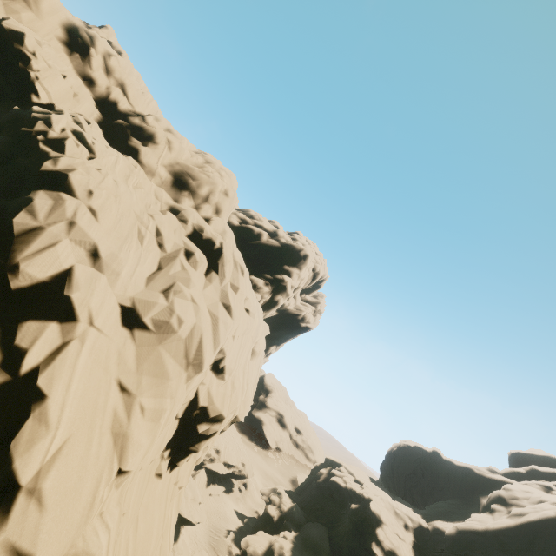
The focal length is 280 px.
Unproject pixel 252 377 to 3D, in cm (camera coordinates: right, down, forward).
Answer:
(-202, 783, 2188)

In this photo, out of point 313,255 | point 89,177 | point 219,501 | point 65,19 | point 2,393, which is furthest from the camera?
point 219,501

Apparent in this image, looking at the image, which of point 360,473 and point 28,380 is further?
point 360,473

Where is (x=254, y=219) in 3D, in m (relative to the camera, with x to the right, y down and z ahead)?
(-3.44, -8.77, 41.56)

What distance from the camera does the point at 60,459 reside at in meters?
8.33

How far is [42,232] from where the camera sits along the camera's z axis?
438 inches

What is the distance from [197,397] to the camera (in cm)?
1580

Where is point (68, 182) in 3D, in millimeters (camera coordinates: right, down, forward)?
(-9664, -4382, 12805)

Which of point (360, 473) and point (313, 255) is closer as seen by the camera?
point (313, 255)

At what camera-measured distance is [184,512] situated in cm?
3734

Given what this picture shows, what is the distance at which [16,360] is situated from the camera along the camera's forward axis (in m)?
9.27

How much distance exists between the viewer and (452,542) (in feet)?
124

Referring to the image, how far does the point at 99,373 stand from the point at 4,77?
1968cm

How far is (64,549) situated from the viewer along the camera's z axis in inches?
295

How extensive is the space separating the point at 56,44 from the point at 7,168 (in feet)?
57.7

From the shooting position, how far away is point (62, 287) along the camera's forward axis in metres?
11.2

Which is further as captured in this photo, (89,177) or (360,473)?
(360,473)

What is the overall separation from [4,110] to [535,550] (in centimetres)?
6735

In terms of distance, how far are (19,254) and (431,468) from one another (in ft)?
247

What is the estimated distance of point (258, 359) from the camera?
915 inches

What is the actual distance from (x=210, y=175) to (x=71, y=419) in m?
22.4

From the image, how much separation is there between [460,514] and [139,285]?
61063mm

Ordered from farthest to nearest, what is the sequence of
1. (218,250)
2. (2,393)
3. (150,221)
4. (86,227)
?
(218,250)
(150,221)
(86,227)
(2,393)
